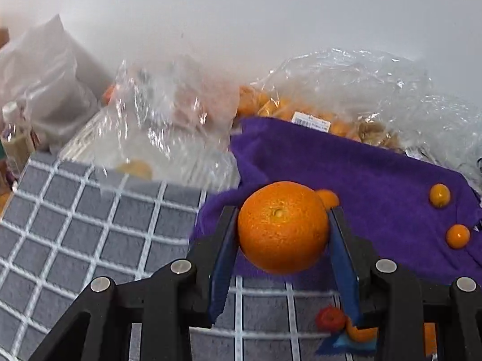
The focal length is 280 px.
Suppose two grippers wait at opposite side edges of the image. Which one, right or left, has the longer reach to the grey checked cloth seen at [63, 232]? right
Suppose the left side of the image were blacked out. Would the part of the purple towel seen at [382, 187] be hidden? no
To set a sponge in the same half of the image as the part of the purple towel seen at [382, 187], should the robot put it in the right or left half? right
